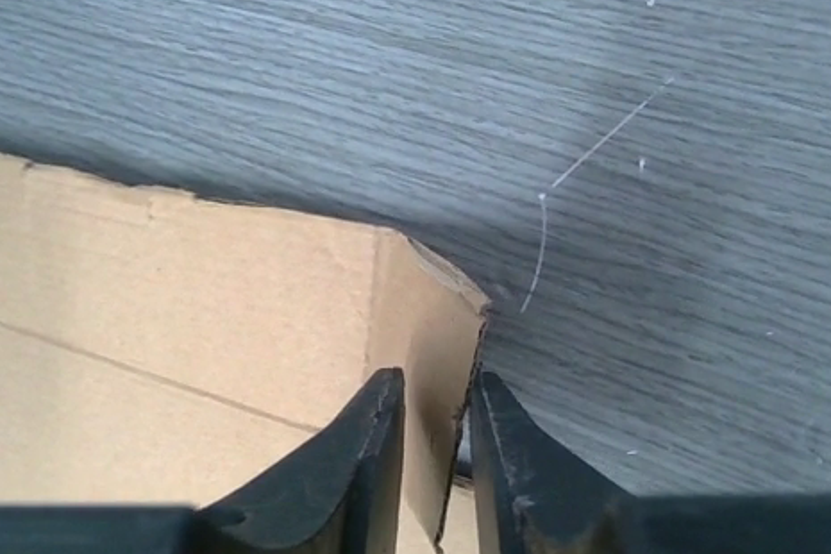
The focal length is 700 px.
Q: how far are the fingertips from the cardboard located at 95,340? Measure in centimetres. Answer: 14.0 cm
